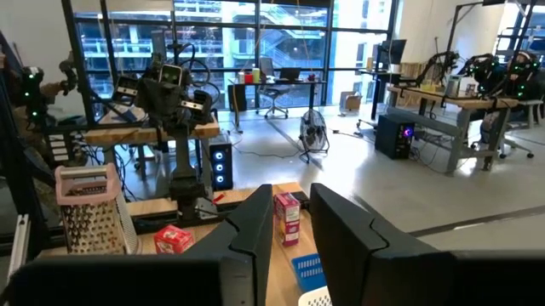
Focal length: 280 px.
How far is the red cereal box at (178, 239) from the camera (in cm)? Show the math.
True span ≈ 8.0 cm
Edges: (154, 239), (193, 239)
Apparent span = 193 − 154 = 39 px
Distance from the camera = focal length × true span / apparent span = 280 × 8.0 / 39 = 57.4 cm
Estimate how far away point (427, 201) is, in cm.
248.4
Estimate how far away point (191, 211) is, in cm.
79.3
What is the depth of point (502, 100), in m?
2.77
